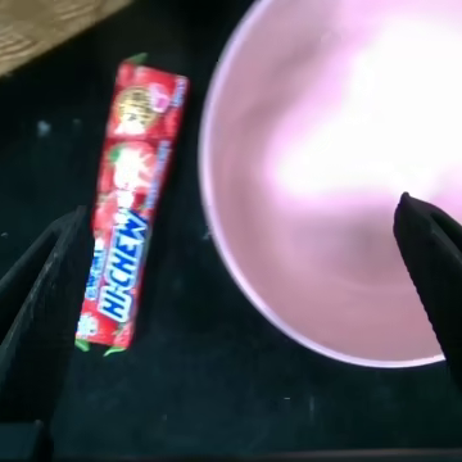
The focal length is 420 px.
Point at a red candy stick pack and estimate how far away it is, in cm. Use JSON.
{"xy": [128, 257], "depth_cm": 18.1}
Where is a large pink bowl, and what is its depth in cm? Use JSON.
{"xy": [398, 167], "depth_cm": 19.9}
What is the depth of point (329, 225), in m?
0.20
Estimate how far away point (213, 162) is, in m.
0.14
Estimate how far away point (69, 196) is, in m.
0.19
